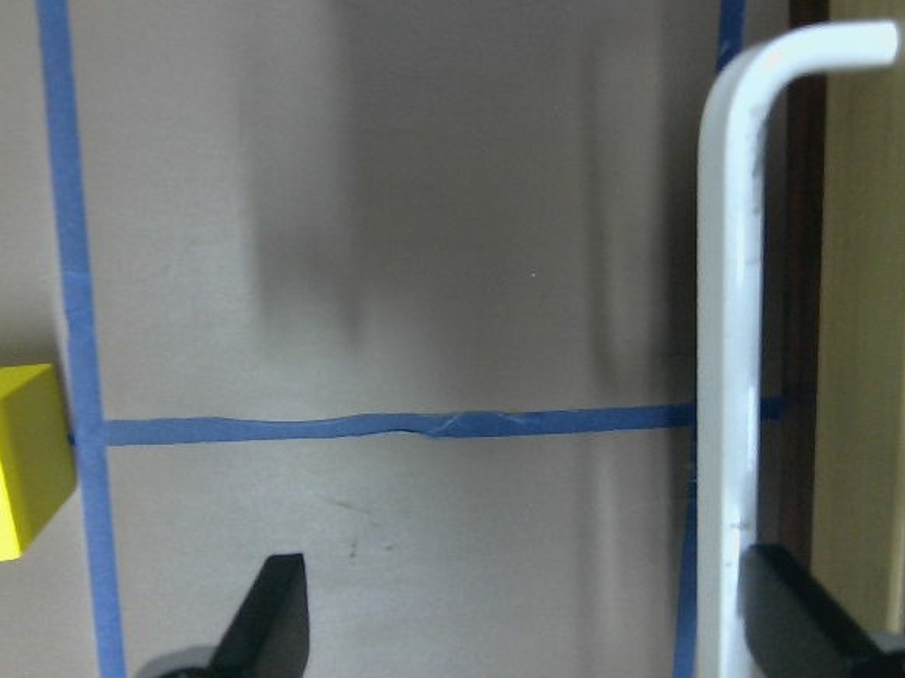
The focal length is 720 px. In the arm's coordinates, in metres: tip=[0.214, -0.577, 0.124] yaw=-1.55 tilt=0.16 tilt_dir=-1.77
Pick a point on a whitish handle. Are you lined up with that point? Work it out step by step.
Whitish handle: at (745, 90)
Where the gripper would land: (446, 404)
Error right in the image ≈ 0.050 m
Error up in the image ≈ 0.103 m
Image right, in the arm's axes = (cos(yaw), sin(yaw)) = (cos(-1.55), sin(-1.55)) = (0.021, -1.000)
Image up, in the arm's axes = (-sin(yaw), cos(yaw)) = (1.000, 0.021)
Move = error right * image right + error up * image up = 0.050 * (0.021, -1.000) + 0.103 * (1.000, 0.021) = (0.104, -0.048) m
New position = tip + move = (0.214, -0.577) + (0.104, -0.048) = (0.318, -0.625) m
Length of the move = sqrt(0.104^2 + (-0.048)^2) = 0.115 m
Lined up (within 0.02 m)? 0.115 >= 0.02, so no
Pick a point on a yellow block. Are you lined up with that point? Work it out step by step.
Yellow block: at (19, 476)
Where the gripper would land: (446, 404)
Error right in the image ≈ -0.141 m
Error up in the image ≈ -0.003 m
Image right, in the arm's axes = (cos(yaw), sin(yaw)) = (cos(-1.55), sin(-1.55)) = (0.021, -1.000)
Image up, in the arm's axes = (-sin(yaw), cos(yaw)) = (1.000, 0.021)
Move = error right * image right + error up * image up = -0.141 * (0.021, -1.000) + (-0.003) * (1.000, 0.021) = (-0.006, 0.141) m
New position = tip + move = (0.214, -0.577) + (-0.006, 0.141) = (0.208, -0.436) m
Length of the move = sqrt((-0.006)^2 + 0.141^2) = 0.141 m
Lined up (within 0.02 m)? 0.141 >= 0.02, so no
